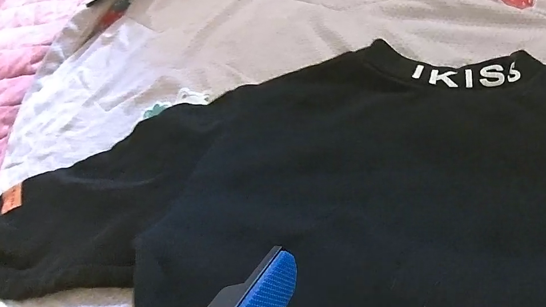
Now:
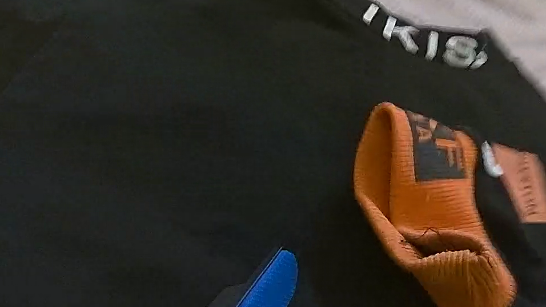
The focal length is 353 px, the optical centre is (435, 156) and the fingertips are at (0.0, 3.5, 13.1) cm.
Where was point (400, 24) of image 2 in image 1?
[441, 72]
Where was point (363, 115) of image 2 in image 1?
[422, 139]
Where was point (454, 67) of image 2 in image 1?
[493, 88]
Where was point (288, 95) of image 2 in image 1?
[370, 138]
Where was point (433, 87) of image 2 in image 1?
[474, 107]
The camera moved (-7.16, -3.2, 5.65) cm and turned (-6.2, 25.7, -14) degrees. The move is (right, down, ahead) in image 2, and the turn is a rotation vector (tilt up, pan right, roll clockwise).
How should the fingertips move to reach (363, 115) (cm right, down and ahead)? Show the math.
Match in image 1: (422, 139)
Lens distortion: small
Corrected for the turn = (422, 139) rotated by (6.2, -25.7, 14) degrees = (260, 71)
Shift in x = 260 - 363 = -103 px
Pixels from centre = 260 - 435 = -175 px
Depth = (focal length * move right - pixels from centre * move ahead) / shift = (353 * (-7.16) - (-175) * 5.65) / (-103) = (-2527.48 - (-988.75)) / (-103) = -1538.73 / (-103) = 14.9 cm
Right of the camera = (x - centre x) * depth / focal length = (363 - 435) * 14.9 / 353 = -3.0 cm
Down from the camera = (y - centre y) * depth / focal length = (115 - 156) * 14.9 / 353 = -1.7 cm
Offset = (right, down, depth) - fingertips = (-3.0, -1.7, 14.9) - (0.0, 3.5, 13.1) = (-3.0, -5.2, 1.8) cm
Would the fingertips close on that exact spot? no
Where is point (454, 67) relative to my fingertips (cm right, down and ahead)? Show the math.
Match in image 1: (493, 88)
Lens distortion: small
Corrected for the turn = (493, 88) rotated by (6.2, -25.7, 14) degrees = (353, 42)
Shift in x = 353 - 454 = -101 px
Pixels from centre = 353 - 435 = -82 px
Depth = (focal length * move right - pixels from centre * move ahead) / shift = (353 * (-7.16) - (-82) * 5.65) / (-101) = (-2527.48 - (-463.3)) / (-101) = -2064.18 / (-101) = 20.4 cm
Right of the camera = (x - centre x) * depth / focal length = (454 - 435) * 20.4 / 353 = 1.1 cm
Down from the camera = (y - centre y) * depth / focal length = (67 - 156) * 20.4 / 353 = -5.1 cm
Offset = (right, down, depth) - fingertips = (1.1, -5.1, 20.4) - (0.0, 3.5, 13.1) = (1.1, -8.6, 7.3) cm
Would the fingertips close on that exact spot? no
